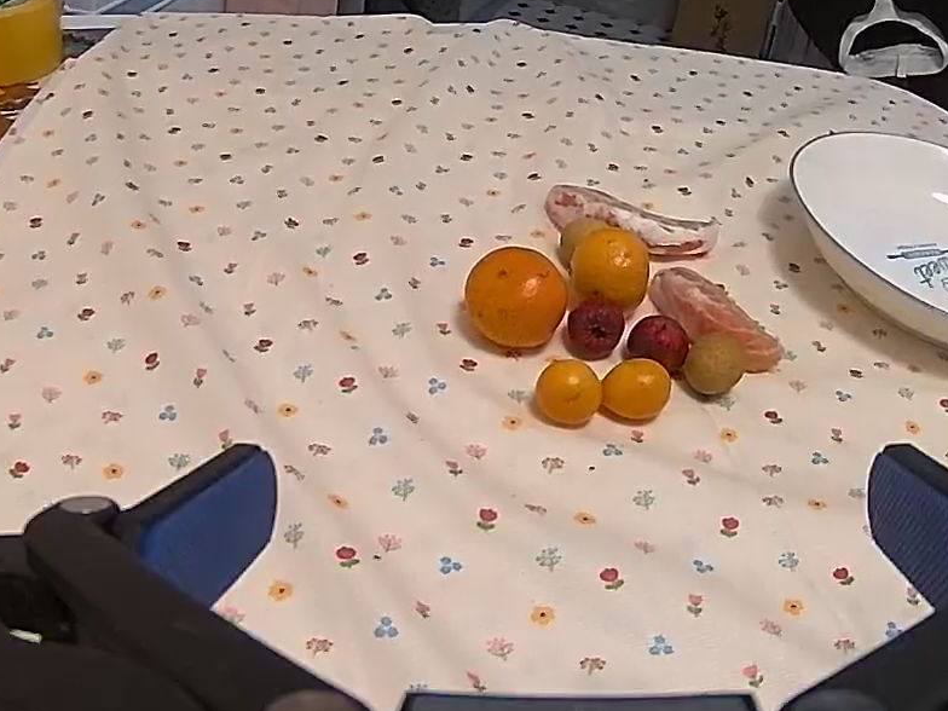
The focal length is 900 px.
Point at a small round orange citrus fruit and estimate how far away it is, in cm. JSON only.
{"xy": [514, 300], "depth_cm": 36.4}
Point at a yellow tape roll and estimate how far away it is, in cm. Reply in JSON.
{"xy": [4, 28], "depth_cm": 48.5}
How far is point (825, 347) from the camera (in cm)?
41.8
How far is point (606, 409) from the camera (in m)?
0.359
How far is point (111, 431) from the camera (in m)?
0.297
